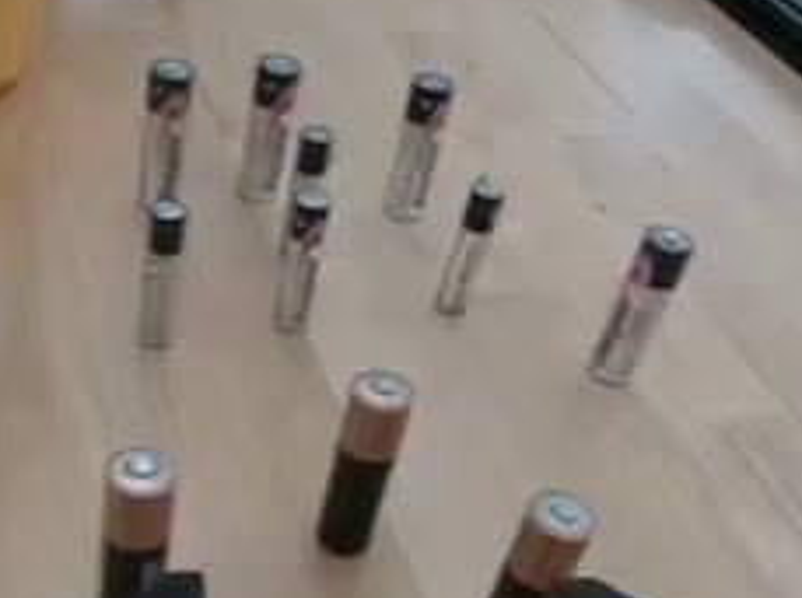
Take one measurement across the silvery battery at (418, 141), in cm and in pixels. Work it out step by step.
True size ~ 4.8 cm
Edges: (399, 217), (435, 74)
Size in pixels = sqrt((435 - 399)**2 + (217 - 74)**2) = 147 px
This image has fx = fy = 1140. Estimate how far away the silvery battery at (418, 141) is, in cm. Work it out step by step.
Depth = focal length * true size / size in pixels = 1140 * 4.8 / 147 = 37.2 cm
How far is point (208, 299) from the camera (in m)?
0.33
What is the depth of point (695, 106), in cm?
46.8
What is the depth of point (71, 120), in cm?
38.8
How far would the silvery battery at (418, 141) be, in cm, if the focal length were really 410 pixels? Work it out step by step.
Depth = focal length * true size / size in pixels = 410 * 4.8 / 147 = 13.4 cm
